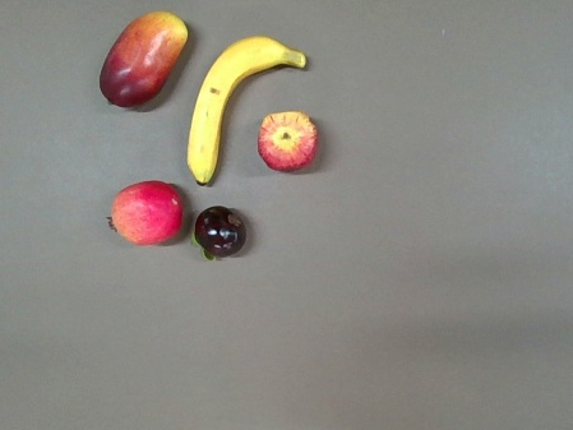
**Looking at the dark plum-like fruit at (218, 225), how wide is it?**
Around 2.3 in across.

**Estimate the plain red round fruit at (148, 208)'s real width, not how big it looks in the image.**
I'd say 3.1 in.

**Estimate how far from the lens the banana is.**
Close to 21.9 in.

